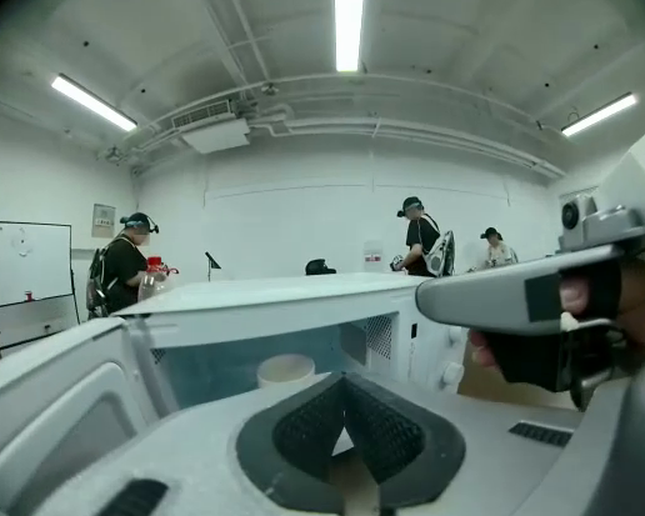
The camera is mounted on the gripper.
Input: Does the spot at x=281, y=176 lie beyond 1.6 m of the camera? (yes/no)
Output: Yes
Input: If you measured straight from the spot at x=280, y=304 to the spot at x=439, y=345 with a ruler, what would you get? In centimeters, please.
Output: About 23.7 cm apart.
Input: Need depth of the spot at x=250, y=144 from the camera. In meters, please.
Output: Depth: 2.807 m.
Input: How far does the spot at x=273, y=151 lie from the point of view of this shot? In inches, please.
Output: Its depth is about 108.9 in.
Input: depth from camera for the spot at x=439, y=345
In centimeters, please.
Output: I'd say 23.0 cm.
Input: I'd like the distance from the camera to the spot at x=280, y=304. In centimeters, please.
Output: The spot at x=280, y=304 sits about 17.7 cm away.
